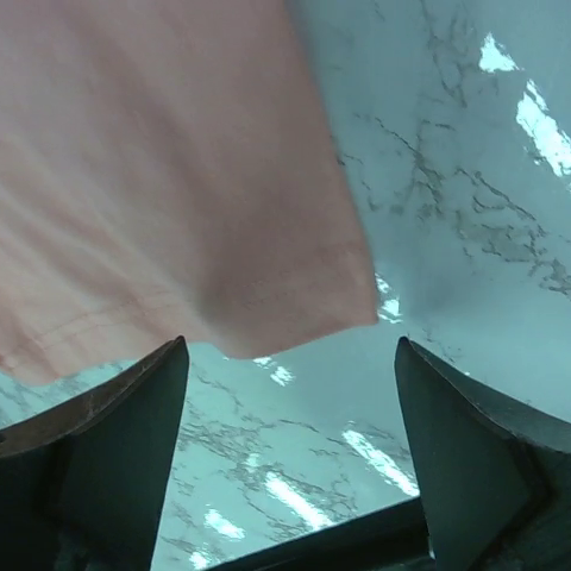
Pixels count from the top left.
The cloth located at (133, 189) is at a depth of 0.154 meters.
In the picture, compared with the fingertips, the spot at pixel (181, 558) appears lower.
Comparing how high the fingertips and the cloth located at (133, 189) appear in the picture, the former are lower.
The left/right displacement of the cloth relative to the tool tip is 0.052 meters left.
